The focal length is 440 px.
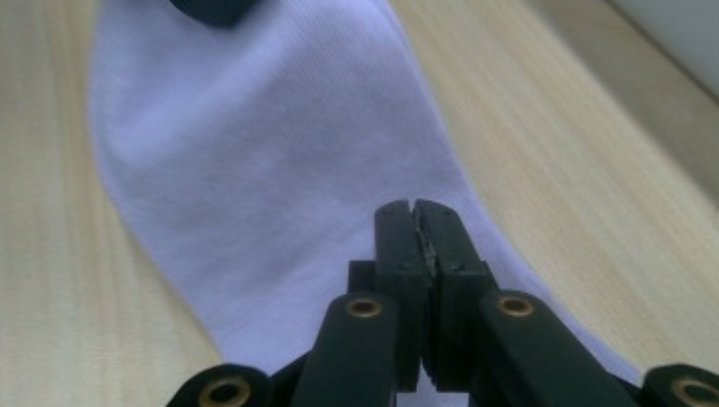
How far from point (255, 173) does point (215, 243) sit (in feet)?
0.095

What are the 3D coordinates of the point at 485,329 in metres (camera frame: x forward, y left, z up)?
(0.066, -0.019, -0.019)

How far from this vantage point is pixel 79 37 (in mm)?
186

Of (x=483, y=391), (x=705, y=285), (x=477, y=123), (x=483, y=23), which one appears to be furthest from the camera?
(x=483, y=23)

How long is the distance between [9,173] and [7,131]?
0.020m

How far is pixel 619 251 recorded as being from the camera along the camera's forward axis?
130 millimetres

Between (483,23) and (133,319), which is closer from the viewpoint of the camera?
(133,319)

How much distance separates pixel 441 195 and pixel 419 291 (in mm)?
63

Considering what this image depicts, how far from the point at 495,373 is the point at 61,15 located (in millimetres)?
226

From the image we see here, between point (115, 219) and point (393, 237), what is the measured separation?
0.105 metres

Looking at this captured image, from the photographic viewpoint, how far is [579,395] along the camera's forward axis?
0.168 ft

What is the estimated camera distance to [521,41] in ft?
0.561

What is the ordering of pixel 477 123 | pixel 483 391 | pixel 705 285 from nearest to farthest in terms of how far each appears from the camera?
1. pixel 483 391
2. pixel 705 285
3. pixel 477 123

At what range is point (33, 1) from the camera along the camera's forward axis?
7.79 inches

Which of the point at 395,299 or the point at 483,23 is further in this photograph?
the point at 483,23

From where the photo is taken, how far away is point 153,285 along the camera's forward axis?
0.441ft

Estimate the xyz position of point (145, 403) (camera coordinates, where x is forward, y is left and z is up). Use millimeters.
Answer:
(120, 59, -55)

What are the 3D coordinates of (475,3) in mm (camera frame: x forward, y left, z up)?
(183, -49, 85)

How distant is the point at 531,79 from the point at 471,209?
6.3cm

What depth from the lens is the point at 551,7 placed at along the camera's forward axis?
17.9cm

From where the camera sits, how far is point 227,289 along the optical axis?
121 millimetres

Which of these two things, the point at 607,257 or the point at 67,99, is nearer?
the point at 607,257

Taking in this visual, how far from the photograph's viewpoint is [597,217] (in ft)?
0.443
